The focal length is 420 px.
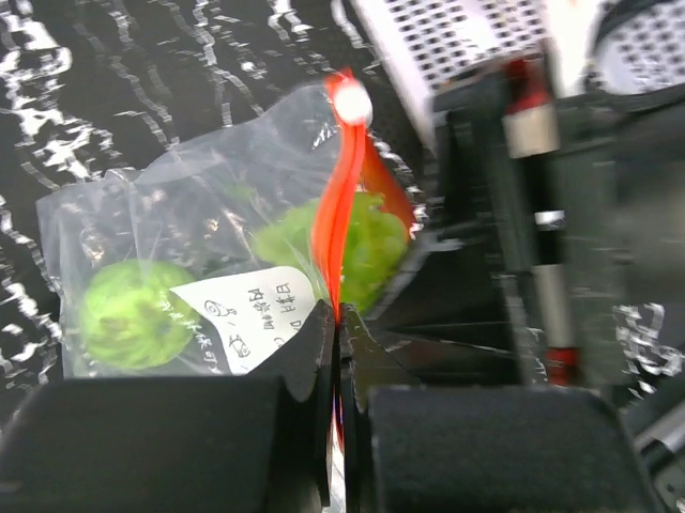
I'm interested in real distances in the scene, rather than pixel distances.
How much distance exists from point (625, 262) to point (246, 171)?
28.4 cm

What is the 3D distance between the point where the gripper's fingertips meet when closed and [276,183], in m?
0.212

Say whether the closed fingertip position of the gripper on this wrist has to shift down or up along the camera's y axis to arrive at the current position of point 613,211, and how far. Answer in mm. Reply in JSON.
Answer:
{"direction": "up", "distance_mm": 32}

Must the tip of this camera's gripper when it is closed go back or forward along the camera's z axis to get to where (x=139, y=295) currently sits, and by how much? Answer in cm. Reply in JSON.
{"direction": "forward", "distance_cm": 16.4}

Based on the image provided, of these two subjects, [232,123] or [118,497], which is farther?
[232,123]

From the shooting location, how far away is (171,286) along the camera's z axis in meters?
0.315

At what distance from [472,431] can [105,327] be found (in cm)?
34.0

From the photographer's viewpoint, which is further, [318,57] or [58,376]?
[318,57]

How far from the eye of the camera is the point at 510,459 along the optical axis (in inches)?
1.23

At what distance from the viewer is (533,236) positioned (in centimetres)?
11.7

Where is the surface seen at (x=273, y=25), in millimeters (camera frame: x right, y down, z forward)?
(-60, -200, 351)

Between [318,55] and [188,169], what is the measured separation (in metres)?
0.146

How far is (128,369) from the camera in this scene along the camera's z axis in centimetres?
31.0

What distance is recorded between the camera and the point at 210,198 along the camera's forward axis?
33.1 centimetres

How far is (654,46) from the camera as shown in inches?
13.74

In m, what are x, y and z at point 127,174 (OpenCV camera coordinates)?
(-0.172, -0.068, 0.330)

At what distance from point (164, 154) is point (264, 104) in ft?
0.300

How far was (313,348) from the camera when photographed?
0.099 m

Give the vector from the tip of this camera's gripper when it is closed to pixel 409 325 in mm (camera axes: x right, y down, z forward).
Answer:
(25, 4, 2)

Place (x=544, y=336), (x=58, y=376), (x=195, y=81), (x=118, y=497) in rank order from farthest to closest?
1. (x=195, y=81)
2. (x=58, y=376)
3. (x=544, y=336)
4. (x=118, y=497)

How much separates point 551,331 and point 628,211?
0.038 metres

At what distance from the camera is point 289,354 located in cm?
9.5

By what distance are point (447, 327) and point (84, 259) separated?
29.8cm

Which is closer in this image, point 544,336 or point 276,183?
point 544,336

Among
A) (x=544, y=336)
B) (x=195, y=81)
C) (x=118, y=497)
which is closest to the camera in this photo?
(x=118, y=497)

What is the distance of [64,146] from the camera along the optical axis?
1.072 ft

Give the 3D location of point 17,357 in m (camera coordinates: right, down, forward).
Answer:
(-0.246, 0.073, 0.311)
